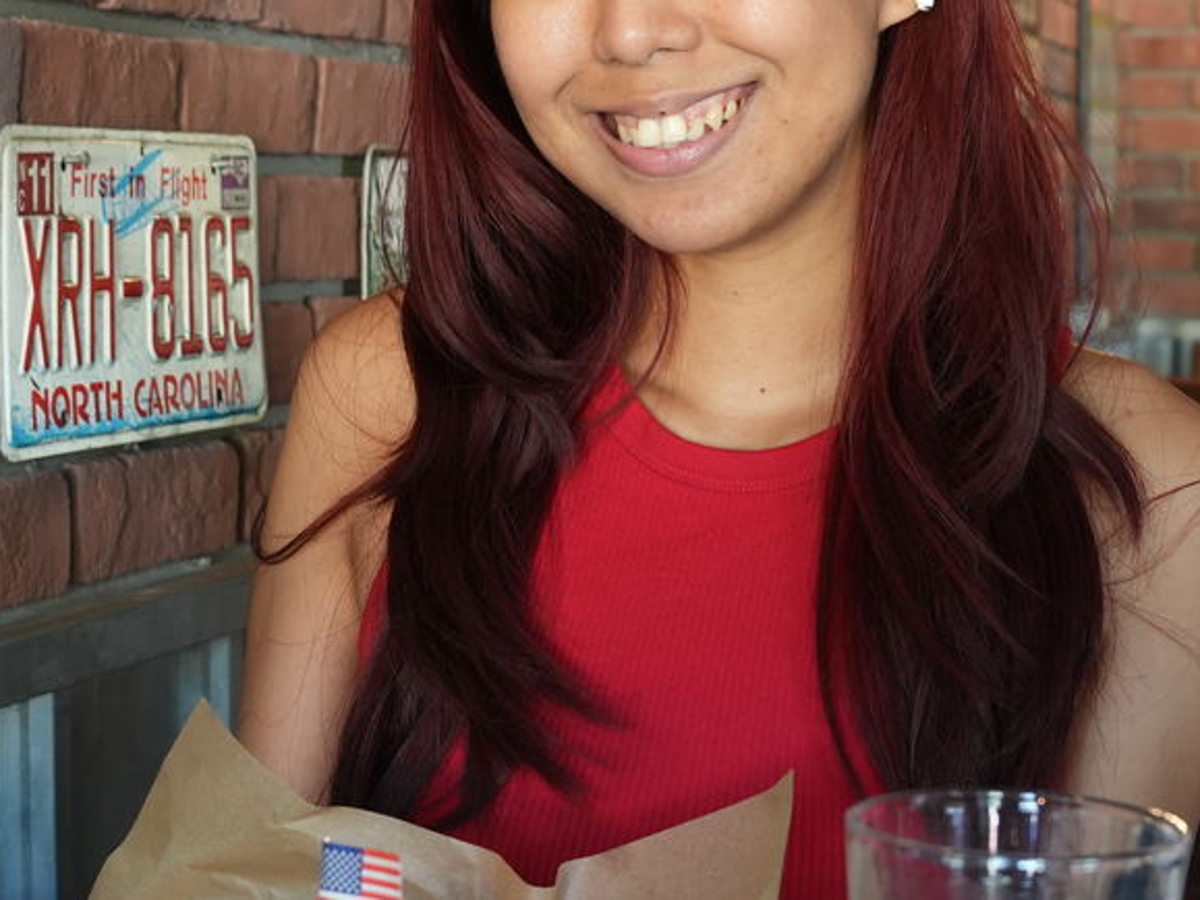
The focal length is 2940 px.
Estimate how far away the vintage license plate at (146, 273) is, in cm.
147.7
